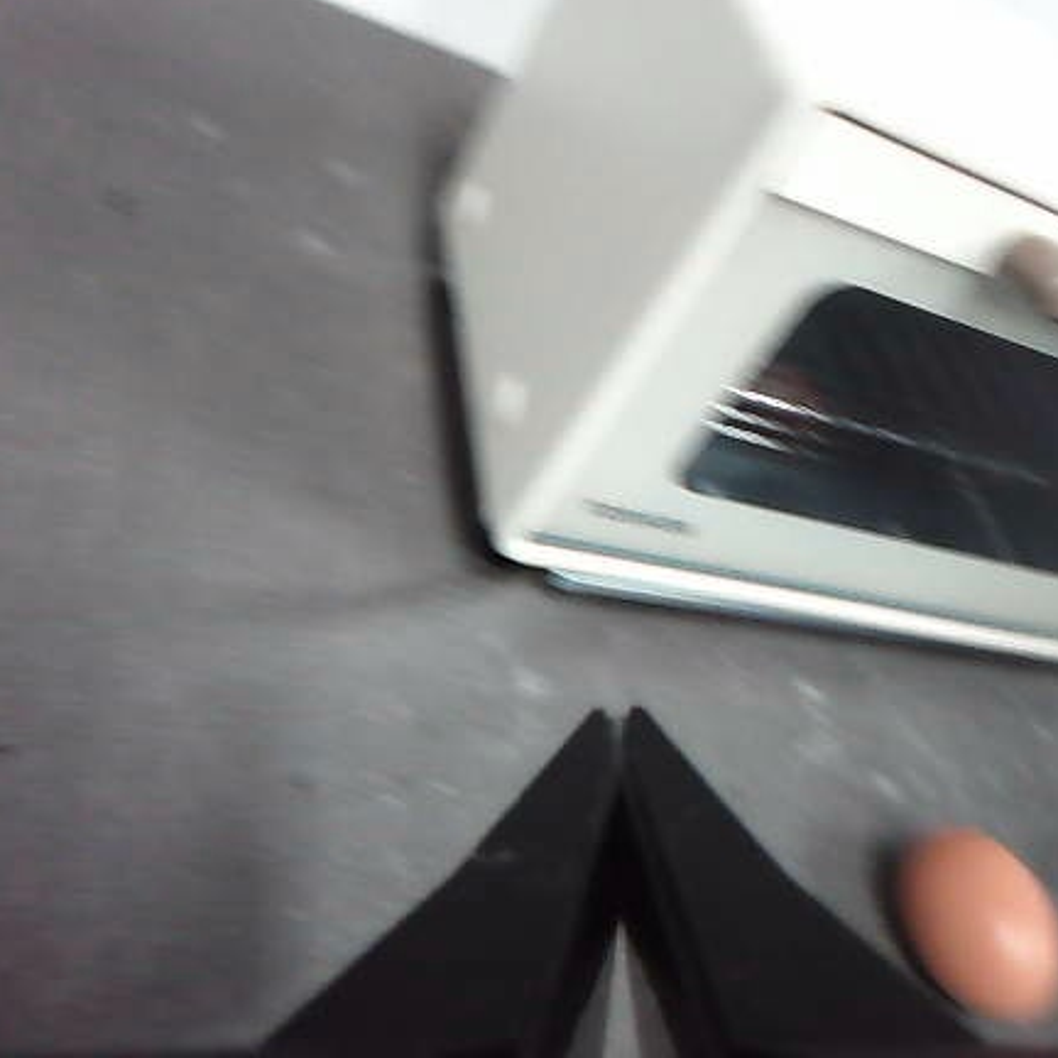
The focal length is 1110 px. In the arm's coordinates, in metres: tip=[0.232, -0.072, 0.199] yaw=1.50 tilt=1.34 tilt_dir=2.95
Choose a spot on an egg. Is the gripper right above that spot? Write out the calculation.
Egg: at (983, 924)
Where the gripper would land: below the picture
Error right in the picture ≈ 0.195 m
Error up in the picture ≈ 0.118 m
Picture right, in the arm's axes = (cos(yaw), sin(yaw)) = (cos(1.50), sin(1.50)) = (0.071, 0.997)
Picture up, in the arm's axes = (-sin(yaw), cos(yaw)) = (-0.997, 0.071)
Move = error right × picture right + error up × picture up = 0.195 × (0.071, 0.997) + 0.118 × (-0.997, 0.071) = (-0.104, 0.203) m
Target = tip + move = (0.232, -0.072) + (-0.104, 0.203) = (0.128, 0.131) m
Length of the move = √((-0.104)² + 0.203²) = 0.228 m
Lined up (within 0.02 m)? 0.228 ≥ 0.02, so no
